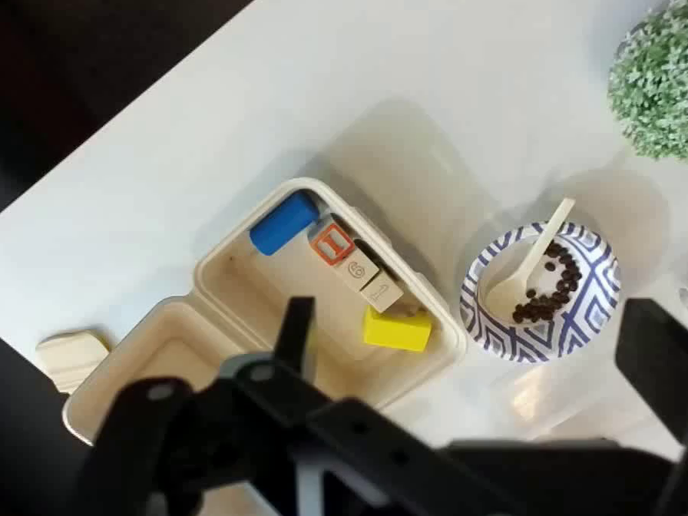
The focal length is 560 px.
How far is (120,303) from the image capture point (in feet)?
1.864

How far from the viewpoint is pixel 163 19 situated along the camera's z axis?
43.75 inches

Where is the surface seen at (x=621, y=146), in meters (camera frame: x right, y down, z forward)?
(0.250, -0.101, 0.502)

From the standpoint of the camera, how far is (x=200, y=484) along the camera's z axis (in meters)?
0.113

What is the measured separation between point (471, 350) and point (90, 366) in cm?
40.2

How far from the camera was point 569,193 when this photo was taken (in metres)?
0.519

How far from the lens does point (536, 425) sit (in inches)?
25.19

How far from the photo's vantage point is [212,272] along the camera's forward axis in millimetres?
521

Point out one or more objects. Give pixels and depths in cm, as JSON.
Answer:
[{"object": "spoon", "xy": [532, 256], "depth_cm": 51.0}]

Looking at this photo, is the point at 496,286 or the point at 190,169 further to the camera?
the point at 496,286

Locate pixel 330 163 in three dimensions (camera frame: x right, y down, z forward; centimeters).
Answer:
(-1.2, -8.5, 50.6)

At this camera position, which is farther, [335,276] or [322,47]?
[335,276]

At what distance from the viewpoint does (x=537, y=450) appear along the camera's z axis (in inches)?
3.71

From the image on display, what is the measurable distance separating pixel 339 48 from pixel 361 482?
0.437 meters

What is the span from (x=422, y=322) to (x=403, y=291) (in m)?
0.041

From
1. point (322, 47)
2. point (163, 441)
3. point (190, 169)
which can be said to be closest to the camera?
point (163, 441)

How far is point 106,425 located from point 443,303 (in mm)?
434

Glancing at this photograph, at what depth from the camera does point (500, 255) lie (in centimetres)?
54.2
